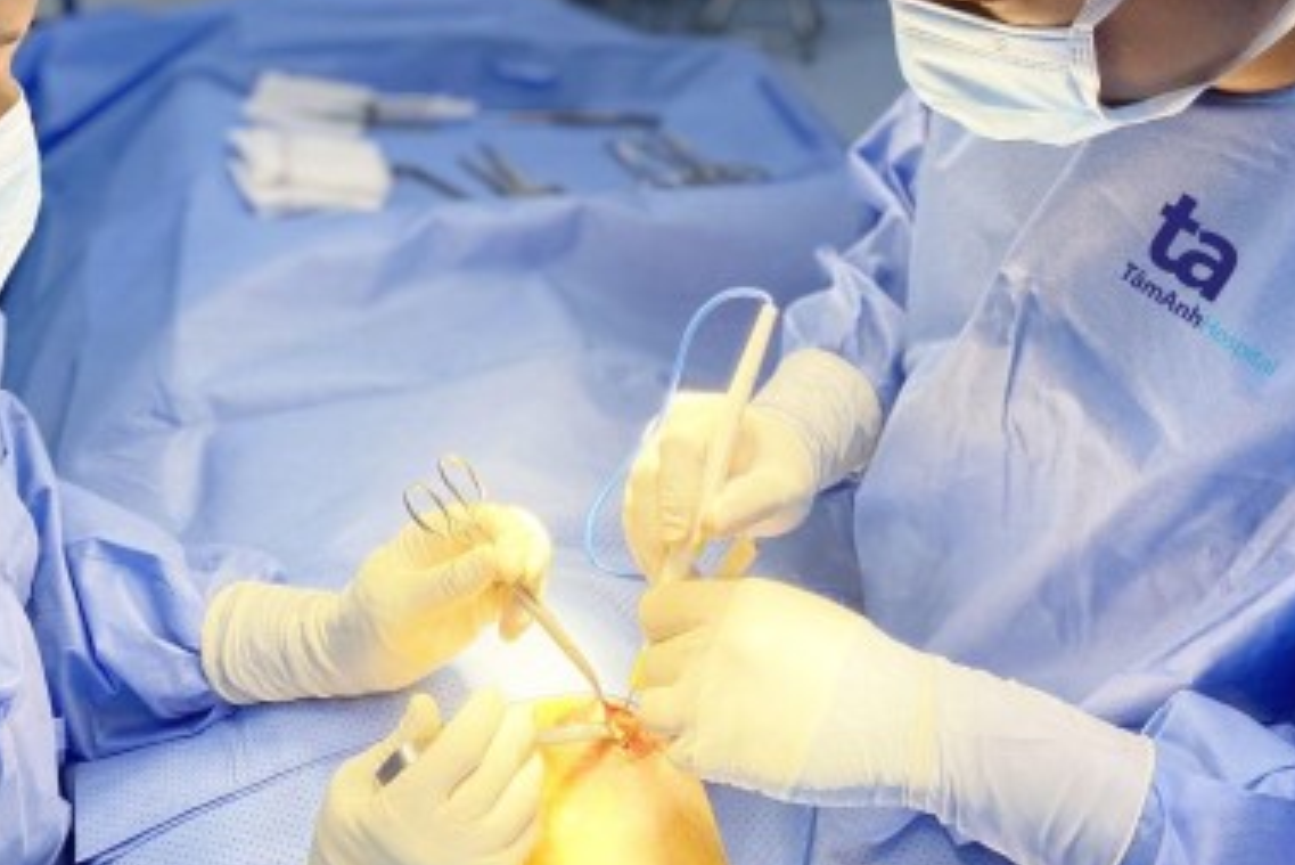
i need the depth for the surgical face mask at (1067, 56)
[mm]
approx. 842 mm
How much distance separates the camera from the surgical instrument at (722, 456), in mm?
approx. 964 mm
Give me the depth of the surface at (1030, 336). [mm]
approx. 960 mm
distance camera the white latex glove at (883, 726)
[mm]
approx. 847 mm
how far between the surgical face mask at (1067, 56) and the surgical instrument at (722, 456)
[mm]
approx. 238 mm
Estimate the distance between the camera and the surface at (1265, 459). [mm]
approx. 861 mm
